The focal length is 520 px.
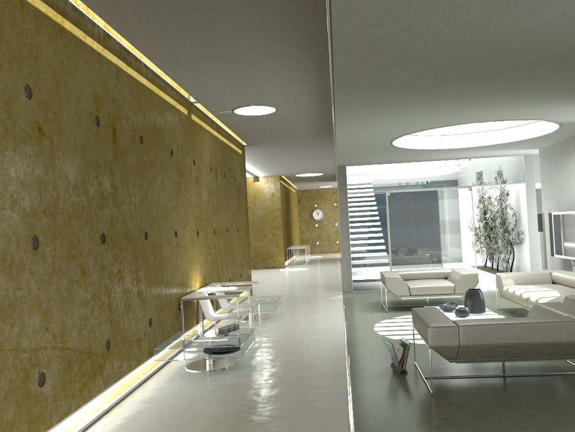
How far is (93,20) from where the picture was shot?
4.45m

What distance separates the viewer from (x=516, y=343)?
168 inches

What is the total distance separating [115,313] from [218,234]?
13.7ft

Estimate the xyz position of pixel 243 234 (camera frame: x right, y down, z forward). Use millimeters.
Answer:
(-925, 389, 10954)

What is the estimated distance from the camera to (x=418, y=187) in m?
11.1

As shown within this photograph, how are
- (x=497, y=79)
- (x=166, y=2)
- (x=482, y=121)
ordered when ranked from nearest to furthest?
(x=166, y=2) → (x=497, y=79) → (x=482, y=121)

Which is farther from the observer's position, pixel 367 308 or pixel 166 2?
pixel 367 308

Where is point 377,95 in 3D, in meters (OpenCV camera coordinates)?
(0.88, -1.18, 5.13)

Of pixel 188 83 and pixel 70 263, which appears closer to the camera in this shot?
pixel 70 263

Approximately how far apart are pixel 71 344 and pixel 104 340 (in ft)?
1.82

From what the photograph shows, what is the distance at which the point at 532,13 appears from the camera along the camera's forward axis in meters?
3.22

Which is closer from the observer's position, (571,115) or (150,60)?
(150,60)

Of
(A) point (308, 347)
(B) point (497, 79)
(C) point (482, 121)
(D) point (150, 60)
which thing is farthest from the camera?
(C) point (482, 121)

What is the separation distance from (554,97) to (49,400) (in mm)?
5555

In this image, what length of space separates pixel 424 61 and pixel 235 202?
664 centimetres

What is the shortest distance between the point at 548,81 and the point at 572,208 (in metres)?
4.61

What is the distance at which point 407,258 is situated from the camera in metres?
11.1

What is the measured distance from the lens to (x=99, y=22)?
15.2ft

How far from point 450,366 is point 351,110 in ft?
9.38

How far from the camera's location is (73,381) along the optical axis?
12.7 ft

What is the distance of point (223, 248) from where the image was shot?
906cm

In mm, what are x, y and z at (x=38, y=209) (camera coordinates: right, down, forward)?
(-1671, -46, 3539)

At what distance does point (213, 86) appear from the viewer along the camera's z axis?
6.71 metres
